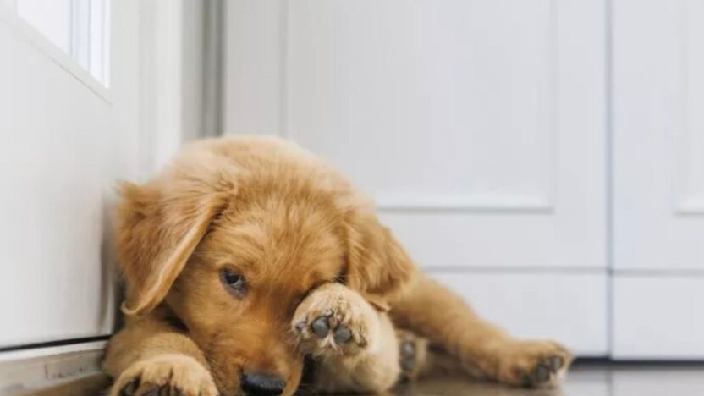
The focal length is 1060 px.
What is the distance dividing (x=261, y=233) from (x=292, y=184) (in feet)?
0.54

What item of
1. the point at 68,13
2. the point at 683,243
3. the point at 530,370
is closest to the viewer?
the point at 68,13

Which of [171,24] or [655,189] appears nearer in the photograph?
[171,24]

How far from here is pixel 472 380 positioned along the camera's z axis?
2.67 meters

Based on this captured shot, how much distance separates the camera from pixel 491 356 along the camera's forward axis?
2605 millimetres

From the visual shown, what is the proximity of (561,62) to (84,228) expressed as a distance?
1848 mm

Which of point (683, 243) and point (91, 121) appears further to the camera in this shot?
point (683, 243)

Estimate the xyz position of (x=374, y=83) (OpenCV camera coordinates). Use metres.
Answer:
(0.07, -0.36, 3.32)

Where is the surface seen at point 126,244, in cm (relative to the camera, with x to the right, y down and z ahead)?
(-43, 9, 202)

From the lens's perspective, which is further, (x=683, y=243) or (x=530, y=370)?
(x=683, y=243)

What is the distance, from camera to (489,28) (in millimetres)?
3334

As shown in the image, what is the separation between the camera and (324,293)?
189cm

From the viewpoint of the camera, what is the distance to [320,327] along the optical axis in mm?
1835

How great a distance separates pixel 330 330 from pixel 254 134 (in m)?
1.50

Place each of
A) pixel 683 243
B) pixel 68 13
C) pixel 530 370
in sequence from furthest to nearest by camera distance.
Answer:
1. pixel 683 243
2. pixel 530 370
3. pixel 68 13

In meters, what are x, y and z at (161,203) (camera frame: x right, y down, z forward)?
(-0.37, 0.01, 2.05)

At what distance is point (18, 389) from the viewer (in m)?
1.52

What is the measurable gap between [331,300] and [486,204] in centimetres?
154

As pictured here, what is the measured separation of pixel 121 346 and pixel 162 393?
1.38 feet

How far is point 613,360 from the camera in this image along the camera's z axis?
3.36 metres

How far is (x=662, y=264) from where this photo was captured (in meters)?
3.30

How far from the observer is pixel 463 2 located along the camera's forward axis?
3.33 m

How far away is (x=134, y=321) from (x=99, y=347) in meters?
0.09
